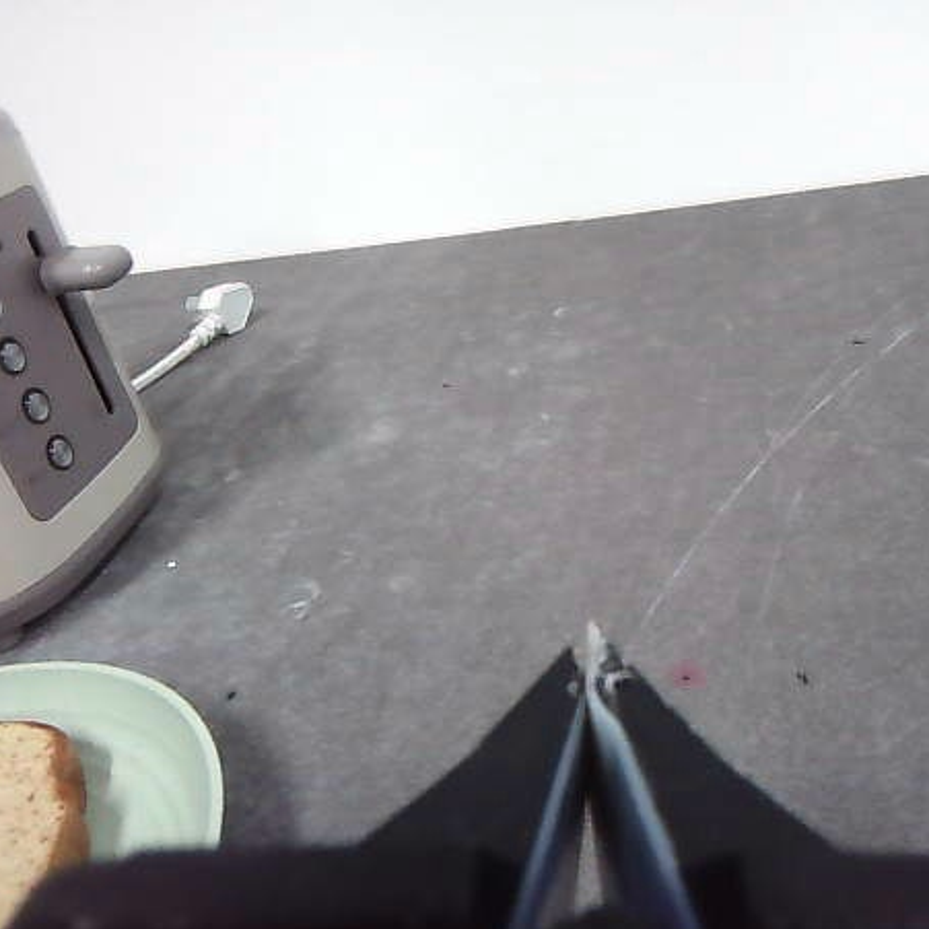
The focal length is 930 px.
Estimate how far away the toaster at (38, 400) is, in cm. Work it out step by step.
Real size: about 17.5 cm
Endpoints: (38, 176), (38, 614)
Size in pixels = 614 - 176 = 438 px
Distance from the camera = focal length * real size / size in pixels = 930 * 17.5 / 438 = 37.2 cm
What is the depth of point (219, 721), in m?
0.318
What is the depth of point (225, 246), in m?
0.815
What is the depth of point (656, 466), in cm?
41.8
